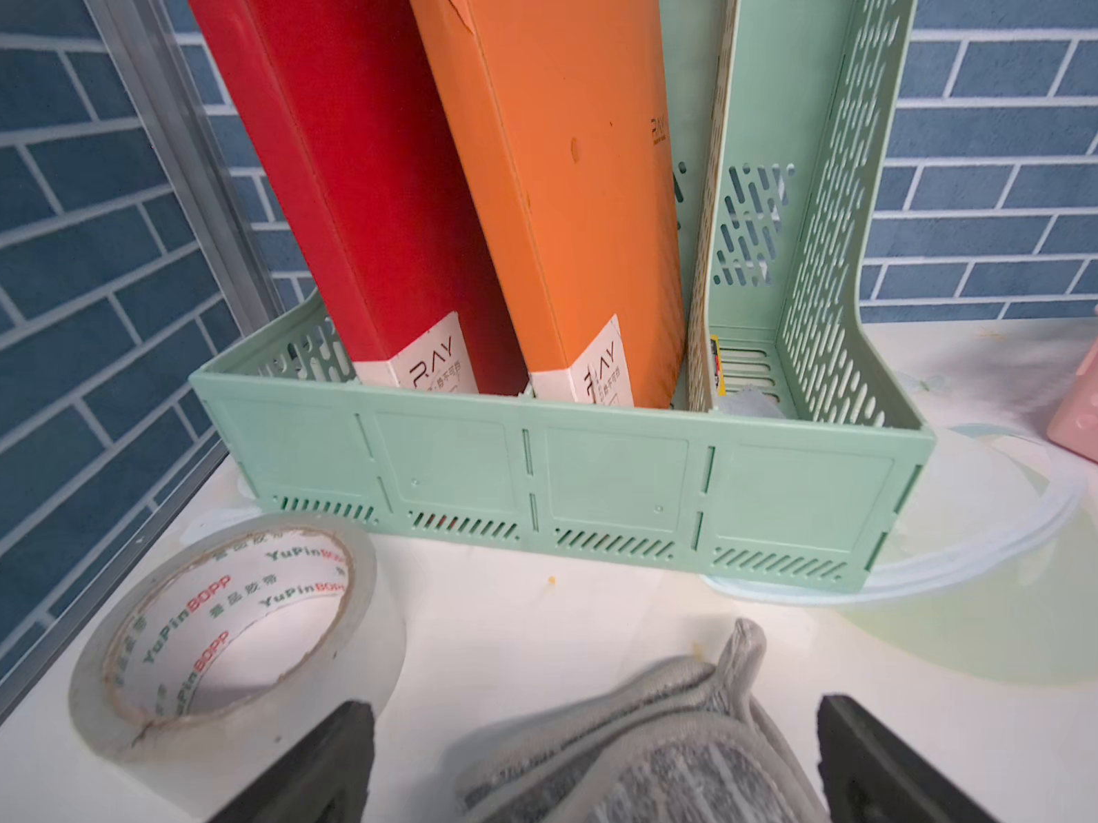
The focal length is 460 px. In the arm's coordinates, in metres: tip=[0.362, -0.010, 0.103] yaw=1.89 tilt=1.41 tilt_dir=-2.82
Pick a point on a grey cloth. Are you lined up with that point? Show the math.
Grey cloth: at (650, 759)
Going straight down, the gripper lands at: (597, 819)
Error right in the picture: about 0.018 m
Error up in the picture: about 0.016 m
Picture right, in the arm's axes = (cos(yaw), sin(yaw)) = (cos(1.89), sin(1.89)) = (-0.314, 0.949)
Picture up, in the arm's axes = (-sin(yaw), cos(yaw)) = (-0.949, -0.314)
Move = error right * picture right + error up * picture up = 0.018 * (-0.314, 0.949) + 0.016 * (-0.949, -0.314) = (-0.021, 0.012) m
Target = tip + move = (0.362, -0.010) + (-0.021, 0.012) = (0.341, 0.002) m
Length of the move = sqrt((-0.021)^2 + 0.012^2) = 0.024 m
Lined up (within 0.02 m)? 0.024 >= 0.02, so no
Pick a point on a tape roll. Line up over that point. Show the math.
Tape roll: at (234, 629)
Going straight down, the gripper lands at: (597, 819)
Error right in the picture: about -0.158 m
Error up in the picture: about 0.067 m
Picture right, in the arm's axes = (cos(yaw), sin(yaw)) = (cos(1.89), sin(1.89)) = (-0.314, 0.949)
Picture up, in the arm's axes = (-sin(yaw), cos(yaw)) = (-0.949, -0.314)
Move = error right * picture right + error up * picture up = -0.158 * (-0.314, 0.949) + 0.067 * (-0.949, -0.314) = (-0.014, -0.171) m
Target = tip + move = (0.362, -0.010) + (-0.014, -0.171) = (0.348, -0.181) m
Length of the move = sqrt((-0.014)^2 + (-0.171)^2) = 0.172 m
Lined up already (within 0.02 m)? 0.172 >= 0.02, so no
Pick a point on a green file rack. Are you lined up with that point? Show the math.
Green file rack: at (592, 472)
Going straight down, the gripper lands at: (597, 819)
Error right in the picture: about -0.003 m
Error up in the picture: about 0.109 m
Picture right, in the arm's axes = (cos(yaw), sin(yaw)) = (cos(1.89), sin(1.89)) = (-0.314, 0.949)
Picture up, in the arm's axes = (-sin(yaw), cos(yaw)) = (-0.949, -0.314)
Move = error right * picture right + error up * picture up = -0.003 * (-0.314, 0.949) + 0.109 * (-0.949, -0.314) = (-0.102, -0.037) m
Target = tip + move = (0.362, -0.010) + (-0.102, -0.037) = (0.260, -0.047) m
Length of the move = sqrt((-0.102)^2 + (-0.037)^2) = 0.109 m
Lined up (within 0.02 m)? 0.109 >= 0.02, so no
